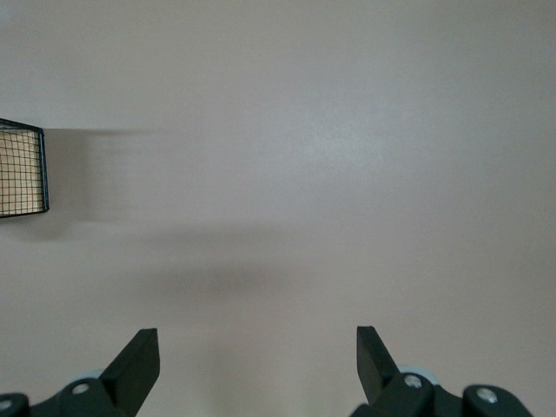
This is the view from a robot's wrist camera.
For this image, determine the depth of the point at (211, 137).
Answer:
The point at (211, 137) sits 62.7 cm from the camera.
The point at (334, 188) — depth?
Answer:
The camera sees the point at (334, 188) at a depth of 63.1 cm.
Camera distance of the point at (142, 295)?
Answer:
The point at (142, 295) has a depth from the camera of 65.9 cm.
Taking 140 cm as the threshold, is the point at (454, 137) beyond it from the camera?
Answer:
No
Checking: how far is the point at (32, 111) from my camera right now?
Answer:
From the viewpoint of this photo, the point at (32, 111) is 62.8 cm away.
